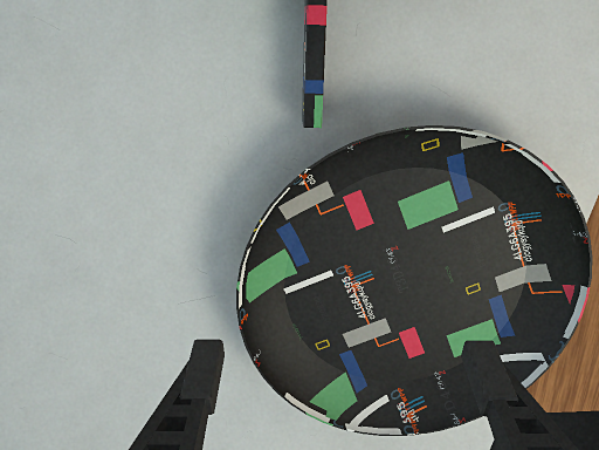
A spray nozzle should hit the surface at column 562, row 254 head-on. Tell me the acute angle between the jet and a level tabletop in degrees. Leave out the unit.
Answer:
53
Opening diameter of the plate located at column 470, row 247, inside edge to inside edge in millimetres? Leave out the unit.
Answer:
204
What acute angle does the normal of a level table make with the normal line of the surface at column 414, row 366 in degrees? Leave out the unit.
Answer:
0
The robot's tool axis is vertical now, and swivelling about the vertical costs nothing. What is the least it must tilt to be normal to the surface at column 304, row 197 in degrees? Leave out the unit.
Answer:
33
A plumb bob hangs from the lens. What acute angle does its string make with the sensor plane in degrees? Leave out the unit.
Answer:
67
